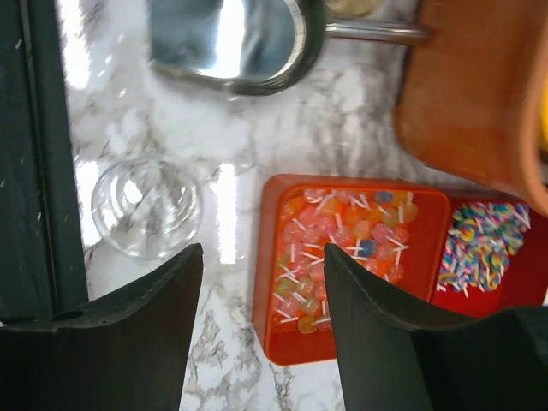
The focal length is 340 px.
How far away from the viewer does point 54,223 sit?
295mm

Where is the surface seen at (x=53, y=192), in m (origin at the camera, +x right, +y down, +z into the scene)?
(-0.194, -0.013, 0.289)

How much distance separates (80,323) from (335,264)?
0.082 metres

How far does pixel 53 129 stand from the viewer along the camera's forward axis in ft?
0.911

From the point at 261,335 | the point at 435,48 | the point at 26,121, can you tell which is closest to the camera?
the point at 26,121

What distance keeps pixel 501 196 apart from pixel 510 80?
0.214 m

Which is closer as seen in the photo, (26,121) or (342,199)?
(26,121)

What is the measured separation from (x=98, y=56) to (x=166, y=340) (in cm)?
26.3

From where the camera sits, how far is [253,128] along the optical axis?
0.323m

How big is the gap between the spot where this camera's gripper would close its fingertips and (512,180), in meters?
0.186

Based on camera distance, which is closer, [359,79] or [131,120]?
[131,120]

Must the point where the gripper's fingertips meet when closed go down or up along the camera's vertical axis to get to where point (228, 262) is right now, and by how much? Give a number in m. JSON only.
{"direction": "down", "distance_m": 0.038}

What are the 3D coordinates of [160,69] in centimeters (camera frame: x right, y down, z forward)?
(-9.9, -11.8, 28.7)

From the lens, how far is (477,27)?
248 mm

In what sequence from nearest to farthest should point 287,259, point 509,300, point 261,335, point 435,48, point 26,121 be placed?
point 26,121 < point 435,48 < point 261,335 < point 287,259 < point 509,300

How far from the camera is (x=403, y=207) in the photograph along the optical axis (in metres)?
0.383

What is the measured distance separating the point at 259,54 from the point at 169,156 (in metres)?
0.124

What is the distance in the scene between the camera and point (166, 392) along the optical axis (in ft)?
0.324

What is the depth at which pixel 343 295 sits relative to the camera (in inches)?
4.16

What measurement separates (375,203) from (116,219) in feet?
0.875

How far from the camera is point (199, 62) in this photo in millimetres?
295

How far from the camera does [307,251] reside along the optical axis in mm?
366

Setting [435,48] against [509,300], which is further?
[509,300]

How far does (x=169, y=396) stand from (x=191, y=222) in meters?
0.236

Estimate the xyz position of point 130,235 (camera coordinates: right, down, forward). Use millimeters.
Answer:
(-137, 26, 315)

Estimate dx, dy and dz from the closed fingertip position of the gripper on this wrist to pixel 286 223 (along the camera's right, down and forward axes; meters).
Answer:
(0.017, -0.003, 0.201)

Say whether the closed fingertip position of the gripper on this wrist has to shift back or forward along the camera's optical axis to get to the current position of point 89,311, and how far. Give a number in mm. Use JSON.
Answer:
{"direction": "back", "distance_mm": 71}
